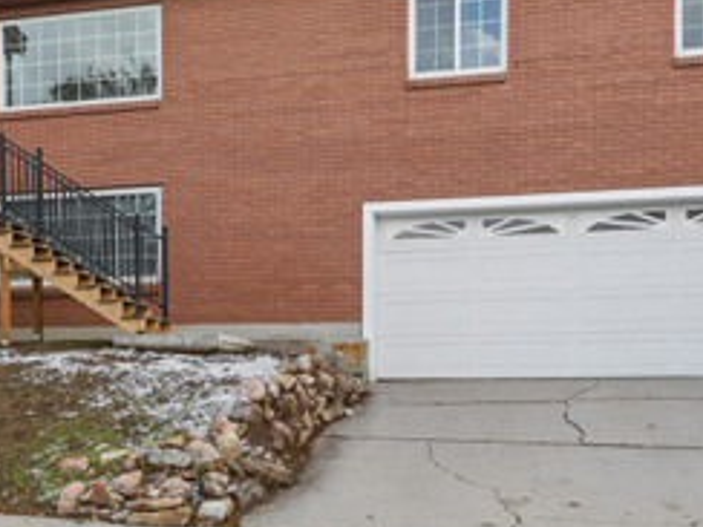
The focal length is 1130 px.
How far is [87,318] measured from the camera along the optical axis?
50.5 ft

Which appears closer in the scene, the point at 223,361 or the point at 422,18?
the point at 223,361

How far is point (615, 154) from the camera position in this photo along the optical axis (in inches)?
566

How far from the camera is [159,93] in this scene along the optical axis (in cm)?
1554

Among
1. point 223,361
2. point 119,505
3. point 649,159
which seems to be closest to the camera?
point 119,505

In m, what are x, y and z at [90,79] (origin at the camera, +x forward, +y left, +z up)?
(15.86, 3.74, 2.65)

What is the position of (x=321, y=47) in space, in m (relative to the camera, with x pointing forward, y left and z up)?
(15.09, 0.43, 2.88)

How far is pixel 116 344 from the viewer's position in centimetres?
1333

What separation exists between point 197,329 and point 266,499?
251 inches

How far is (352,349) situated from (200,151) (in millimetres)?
3477

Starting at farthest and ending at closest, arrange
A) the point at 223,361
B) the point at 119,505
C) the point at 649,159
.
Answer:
the point at 649,159 → the point at 223,361 → the point at 119,505

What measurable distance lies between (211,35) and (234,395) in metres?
6.68

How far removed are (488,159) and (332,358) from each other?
3.47m

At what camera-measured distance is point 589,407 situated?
1244 centimetres

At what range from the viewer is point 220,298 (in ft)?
49.9

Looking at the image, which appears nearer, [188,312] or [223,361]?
[223,361]

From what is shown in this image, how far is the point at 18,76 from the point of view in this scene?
16.1 metres

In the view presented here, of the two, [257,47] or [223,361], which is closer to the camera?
[223,361]

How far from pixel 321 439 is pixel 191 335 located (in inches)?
153

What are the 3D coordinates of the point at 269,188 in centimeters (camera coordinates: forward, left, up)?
(1515, 112, 101)

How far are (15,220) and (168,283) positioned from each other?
2243mm

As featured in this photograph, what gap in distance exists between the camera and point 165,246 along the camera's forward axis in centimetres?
1495

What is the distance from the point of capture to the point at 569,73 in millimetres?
14513
